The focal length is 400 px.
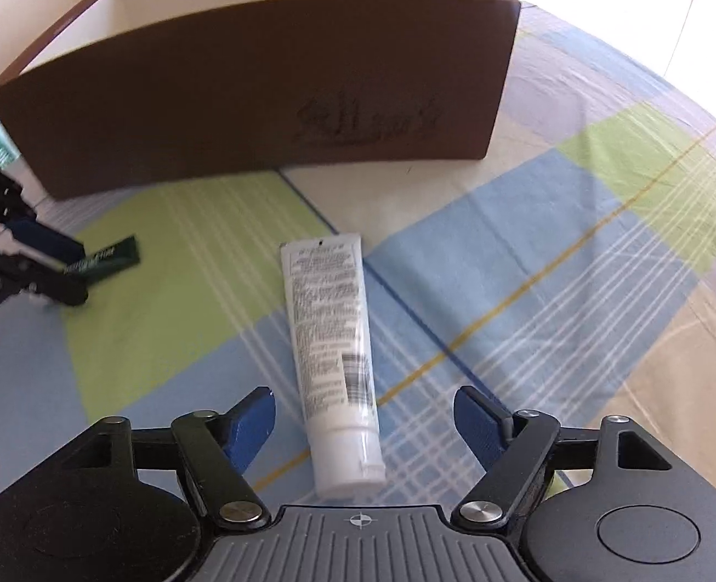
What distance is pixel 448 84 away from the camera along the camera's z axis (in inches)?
8.21

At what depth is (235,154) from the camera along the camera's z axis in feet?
0.817

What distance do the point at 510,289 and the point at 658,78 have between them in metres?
0.405

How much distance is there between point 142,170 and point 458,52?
21.8 cm

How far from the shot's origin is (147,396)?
18.1cm

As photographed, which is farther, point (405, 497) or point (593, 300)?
point (593, 300)

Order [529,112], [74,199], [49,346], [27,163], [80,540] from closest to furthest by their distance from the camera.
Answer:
1. [80,540]
2. [49,346]
3. [27,163]
4. [74,199]
5. [529,112]

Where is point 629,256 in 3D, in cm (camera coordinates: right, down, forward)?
(16.9, -2.2, 21.5)

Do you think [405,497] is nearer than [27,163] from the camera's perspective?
Yes

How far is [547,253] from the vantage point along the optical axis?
21.8 cm

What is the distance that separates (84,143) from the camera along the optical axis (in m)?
0.220

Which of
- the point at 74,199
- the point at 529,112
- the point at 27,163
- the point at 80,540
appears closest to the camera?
the point at 80,540

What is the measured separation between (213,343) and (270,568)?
164 millimetres

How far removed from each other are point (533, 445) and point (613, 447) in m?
0.018

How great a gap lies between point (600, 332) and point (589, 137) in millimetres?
176

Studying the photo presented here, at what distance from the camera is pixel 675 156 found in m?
0.268

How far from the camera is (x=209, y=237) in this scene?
233 millimetres

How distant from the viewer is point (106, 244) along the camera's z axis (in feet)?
0.767

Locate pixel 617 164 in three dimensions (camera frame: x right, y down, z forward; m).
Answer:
(0.199, -0.098, 0.259)

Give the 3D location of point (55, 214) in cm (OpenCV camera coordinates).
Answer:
(-23.7, -6.1, 25.3)

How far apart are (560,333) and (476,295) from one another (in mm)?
49

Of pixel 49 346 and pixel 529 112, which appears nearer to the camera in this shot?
pixel 49 346

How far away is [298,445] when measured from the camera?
0.170 metres
